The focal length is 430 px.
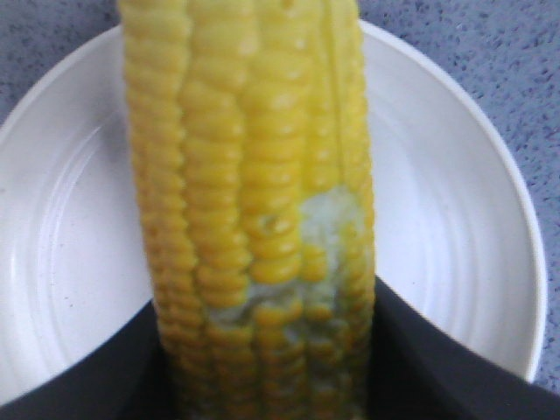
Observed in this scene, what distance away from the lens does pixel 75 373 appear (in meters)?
0.071

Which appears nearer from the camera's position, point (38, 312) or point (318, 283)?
point (318, 283)

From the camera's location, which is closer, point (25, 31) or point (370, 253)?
point (370, 253)

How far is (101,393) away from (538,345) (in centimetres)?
14.0

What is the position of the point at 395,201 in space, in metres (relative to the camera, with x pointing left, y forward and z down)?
(-0.045, 0.156, 0.004)

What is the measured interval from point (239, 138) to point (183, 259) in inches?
0.97

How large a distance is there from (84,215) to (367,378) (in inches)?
4.62

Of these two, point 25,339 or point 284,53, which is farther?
point 25,339

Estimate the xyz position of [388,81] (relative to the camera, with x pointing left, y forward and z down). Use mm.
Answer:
(-40, 148, -37)

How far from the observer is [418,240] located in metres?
0.158

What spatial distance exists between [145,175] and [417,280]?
4.52 inches

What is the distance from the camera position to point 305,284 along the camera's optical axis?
7.9 centimetres

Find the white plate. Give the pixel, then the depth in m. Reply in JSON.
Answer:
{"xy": [456, 211], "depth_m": 0.154}

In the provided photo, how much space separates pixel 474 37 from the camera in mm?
162

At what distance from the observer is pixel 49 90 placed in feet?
0.484

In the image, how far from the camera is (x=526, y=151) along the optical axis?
160 mm

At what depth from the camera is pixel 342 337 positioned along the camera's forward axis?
85 millimetres

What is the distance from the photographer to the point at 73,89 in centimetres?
14.8
